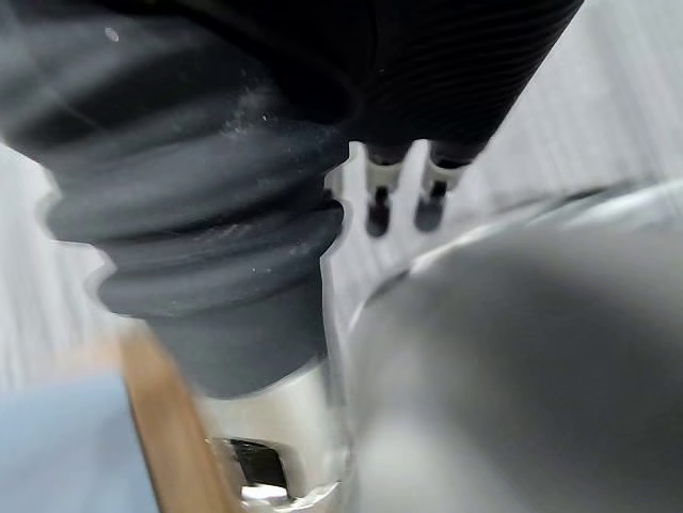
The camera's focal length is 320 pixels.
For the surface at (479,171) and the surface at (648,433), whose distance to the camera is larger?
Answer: the surface at (479,171)
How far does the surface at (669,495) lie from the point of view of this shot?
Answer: roughly 9.9 cm
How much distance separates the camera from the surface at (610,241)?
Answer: roughly 13.9 cm
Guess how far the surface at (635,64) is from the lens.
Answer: roughly 44.3 cm
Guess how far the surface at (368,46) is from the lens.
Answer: roughly 4.4 cm
